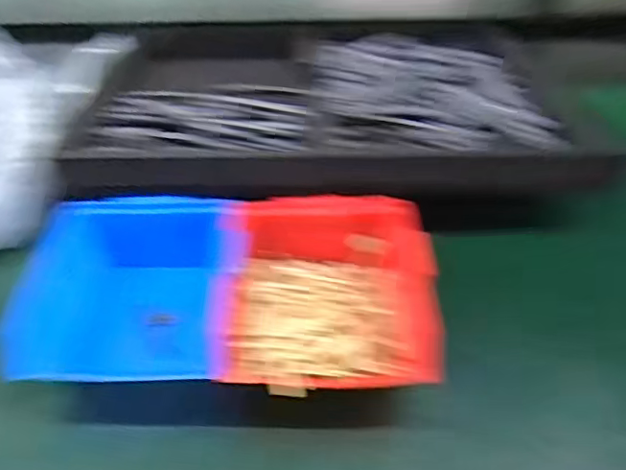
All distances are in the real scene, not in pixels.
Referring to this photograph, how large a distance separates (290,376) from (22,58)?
0.35m

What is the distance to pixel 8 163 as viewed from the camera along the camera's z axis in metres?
0.43

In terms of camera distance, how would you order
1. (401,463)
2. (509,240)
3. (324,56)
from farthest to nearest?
(509,240), (324,56), (401,463)

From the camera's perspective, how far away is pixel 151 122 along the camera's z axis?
47.5 cm

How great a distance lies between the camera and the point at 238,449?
34.6 centimetres

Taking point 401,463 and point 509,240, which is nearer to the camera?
point 401,463

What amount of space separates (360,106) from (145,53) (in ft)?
0.77

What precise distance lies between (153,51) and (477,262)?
577mm

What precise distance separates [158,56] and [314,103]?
18.3 cm

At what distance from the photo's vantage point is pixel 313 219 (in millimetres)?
396

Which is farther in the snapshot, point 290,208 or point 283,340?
point 290,208

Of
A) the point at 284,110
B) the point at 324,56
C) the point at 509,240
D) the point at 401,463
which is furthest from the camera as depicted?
the point at 509,240

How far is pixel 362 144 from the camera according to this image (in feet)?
1.49

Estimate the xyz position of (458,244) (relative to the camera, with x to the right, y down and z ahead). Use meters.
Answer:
(0.235, 0.015, 0.913)

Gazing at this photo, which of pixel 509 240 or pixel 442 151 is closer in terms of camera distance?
pixel 442 151

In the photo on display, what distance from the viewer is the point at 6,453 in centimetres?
34.2

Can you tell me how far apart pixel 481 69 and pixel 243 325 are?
14.36 inches

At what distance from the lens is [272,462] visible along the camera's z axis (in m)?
0.34

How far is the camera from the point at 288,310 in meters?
0.36

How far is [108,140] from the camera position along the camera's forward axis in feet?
1.47

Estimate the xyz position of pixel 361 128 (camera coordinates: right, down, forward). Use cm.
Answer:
(4.0, -8.9, 46.6)

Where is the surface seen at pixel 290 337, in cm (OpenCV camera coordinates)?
(-1.4, 6.4, 34.5)

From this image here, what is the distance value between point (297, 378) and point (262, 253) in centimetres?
12.5
